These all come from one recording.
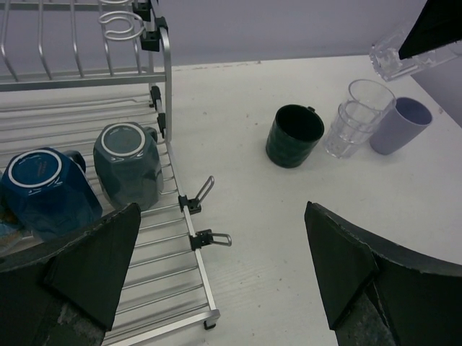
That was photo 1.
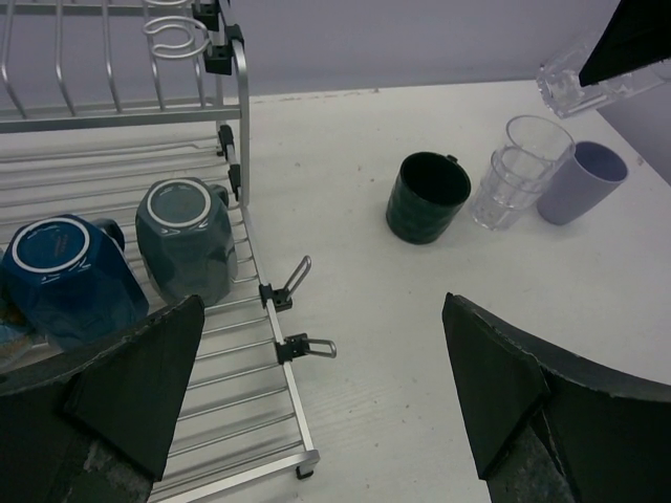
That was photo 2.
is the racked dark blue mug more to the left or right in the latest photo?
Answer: Left.
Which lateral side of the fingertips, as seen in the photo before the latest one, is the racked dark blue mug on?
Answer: Left.
